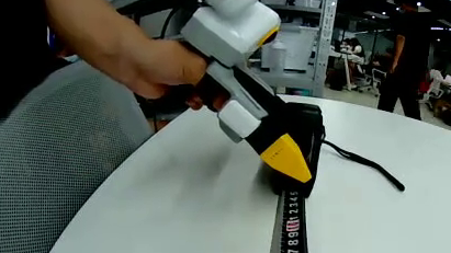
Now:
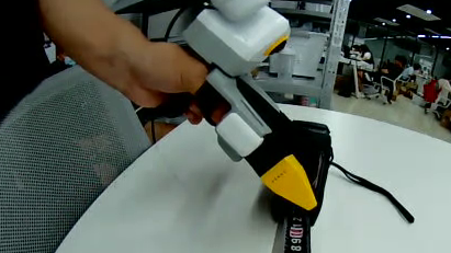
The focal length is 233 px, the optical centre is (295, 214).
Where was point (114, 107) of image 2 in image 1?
[119, 101]
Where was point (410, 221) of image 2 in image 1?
[402, 190]
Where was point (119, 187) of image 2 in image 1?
[121, 174]
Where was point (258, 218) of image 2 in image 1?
[259, 191]
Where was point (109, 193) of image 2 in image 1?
[112, 179]
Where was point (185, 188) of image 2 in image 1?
[187, 171]
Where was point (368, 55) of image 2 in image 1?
[358, 48]
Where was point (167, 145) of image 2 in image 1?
[168, 133]
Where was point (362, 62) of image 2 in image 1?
[353, 56]
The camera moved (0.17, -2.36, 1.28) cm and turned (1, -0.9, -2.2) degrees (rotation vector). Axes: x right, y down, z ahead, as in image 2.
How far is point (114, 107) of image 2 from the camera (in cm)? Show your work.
Same point in image 1: (119, 101)
Lens distortion: too large to triangulate
Depth by eye: about 25.5 cm
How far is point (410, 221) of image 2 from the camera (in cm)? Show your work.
Same point in image 1: (402, 190)
Lens distortion: too large to triangulate
Depth by eye: about 25.5 cm
